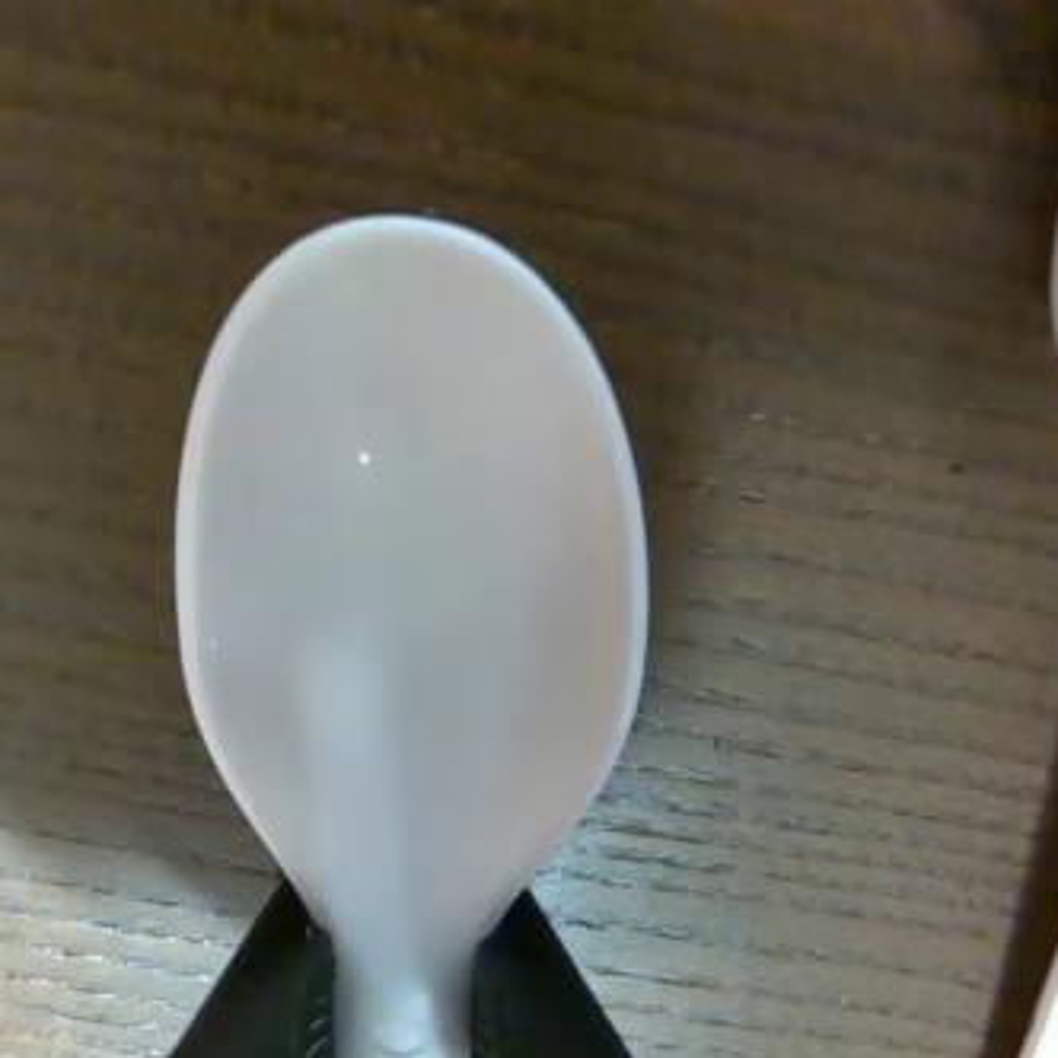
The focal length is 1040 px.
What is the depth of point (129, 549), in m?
0.079
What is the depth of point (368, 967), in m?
0.086
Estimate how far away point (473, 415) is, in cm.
7.3
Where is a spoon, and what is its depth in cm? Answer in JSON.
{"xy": [406, 489], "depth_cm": 7.4}
